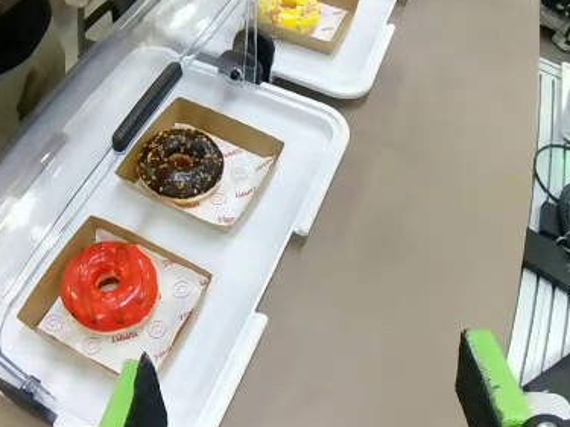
<question>Which vertical rule-of-thirds line is the red donut located at (110, 281) farther from: left or right?</question>
<answer>right</answer>
<question>If I add a logo on one half, which half keeps it off the chocolate donut located at (180, 164), left or right?</question>
<answer>right</answer>
<question>If a gradient fades the image to black at its bottom edge, which of the chocolate donut located at (180, 164) or the red donut located at (110, 281) would be dimmed more?</question>
<answer>the red donut</answer>
<question>Is a right pan the correct fix for the chocolate donut located at (180, 164) being off-centre?</question>
<answer>no</answer>
